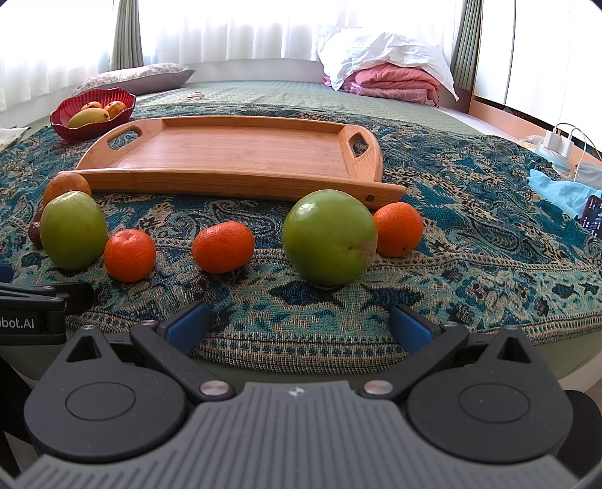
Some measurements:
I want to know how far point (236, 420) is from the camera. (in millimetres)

46 millimetres

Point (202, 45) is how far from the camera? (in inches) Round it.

54 inches

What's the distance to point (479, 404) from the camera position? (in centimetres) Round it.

4 centimetres

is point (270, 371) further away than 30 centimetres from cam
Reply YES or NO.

NO

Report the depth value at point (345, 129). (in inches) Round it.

16 inches

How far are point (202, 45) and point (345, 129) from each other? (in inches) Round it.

62 inches

